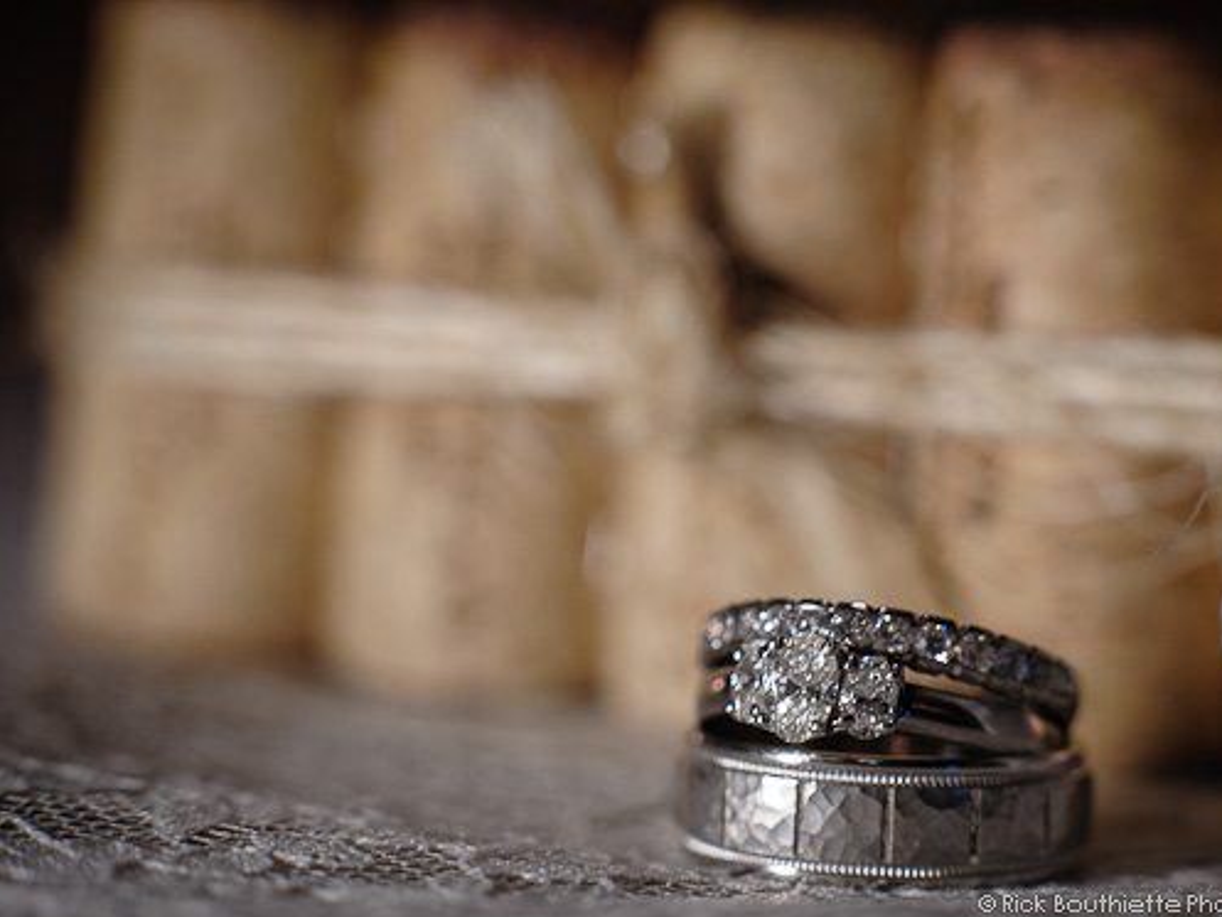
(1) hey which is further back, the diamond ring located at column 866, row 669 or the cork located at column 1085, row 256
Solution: Looks like the cork.
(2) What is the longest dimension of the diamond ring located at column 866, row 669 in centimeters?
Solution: Estimated 2 cm.
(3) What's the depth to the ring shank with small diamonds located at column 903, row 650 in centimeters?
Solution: Close to 9 cm.
